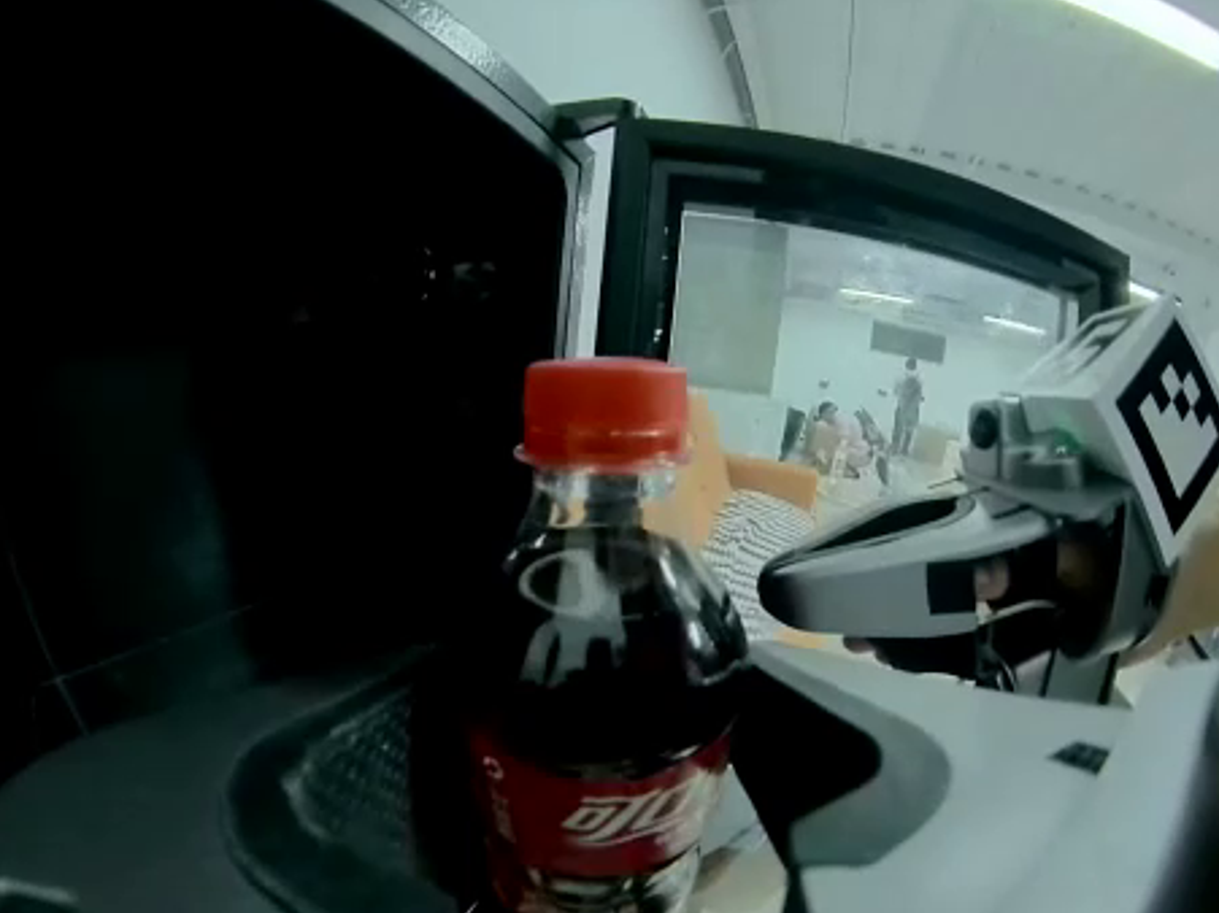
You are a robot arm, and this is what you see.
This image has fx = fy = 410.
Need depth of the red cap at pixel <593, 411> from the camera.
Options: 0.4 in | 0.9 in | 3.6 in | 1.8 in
3.6 in
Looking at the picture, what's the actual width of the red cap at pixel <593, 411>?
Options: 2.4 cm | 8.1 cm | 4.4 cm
2.4 cm
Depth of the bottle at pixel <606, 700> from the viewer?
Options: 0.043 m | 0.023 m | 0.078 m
0.078 m
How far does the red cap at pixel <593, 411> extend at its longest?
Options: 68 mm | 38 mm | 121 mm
38 mm
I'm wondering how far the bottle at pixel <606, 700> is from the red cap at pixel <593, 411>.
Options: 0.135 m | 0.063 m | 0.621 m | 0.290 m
0.063 m
